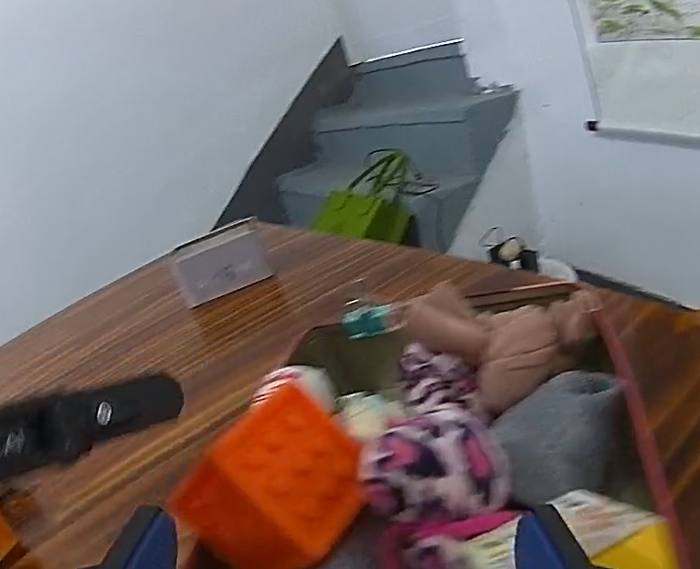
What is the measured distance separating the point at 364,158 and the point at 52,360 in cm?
149.3

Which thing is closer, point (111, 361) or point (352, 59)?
point (111, 361)

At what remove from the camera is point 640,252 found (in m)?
1.306

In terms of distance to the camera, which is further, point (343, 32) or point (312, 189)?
point (343, 32)

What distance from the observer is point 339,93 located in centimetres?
225.5

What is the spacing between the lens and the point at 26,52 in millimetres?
1607

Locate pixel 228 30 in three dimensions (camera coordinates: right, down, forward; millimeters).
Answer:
(-454, -981, 1962)

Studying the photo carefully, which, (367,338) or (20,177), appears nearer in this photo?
(367,338)

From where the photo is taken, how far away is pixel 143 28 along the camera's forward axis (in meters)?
1.799

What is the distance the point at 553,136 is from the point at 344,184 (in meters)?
0.723

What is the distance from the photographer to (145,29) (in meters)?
1.806

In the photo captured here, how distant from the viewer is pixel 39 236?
1.768 metres

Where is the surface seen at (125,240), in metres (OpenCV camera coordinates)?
(-0.813, -0.179, 1.937)

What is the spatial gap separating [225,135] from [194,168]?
17.3 cm

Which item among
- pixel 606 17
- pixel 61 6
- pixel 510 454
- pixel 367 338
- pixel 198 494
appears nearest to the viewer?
pixel 198 494

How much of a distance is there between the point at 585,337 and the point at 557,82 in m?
1.270

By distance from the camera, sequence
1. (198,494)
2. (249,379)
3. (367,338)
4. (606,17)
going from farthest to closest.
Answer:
(606,17) → (249,379) → (367,338) → (198,494)

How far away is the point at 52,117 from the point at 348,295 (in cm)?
167.5

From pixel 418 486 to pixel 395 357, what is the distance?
0.189 m

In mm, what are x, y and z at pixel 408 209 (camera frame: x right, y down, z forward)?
(153, -196, 1457)

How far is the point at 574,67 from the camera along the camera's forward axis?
4.128ft

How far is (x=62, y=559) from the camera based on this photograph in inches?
11.62

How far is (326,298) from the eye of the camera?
0.547 metres
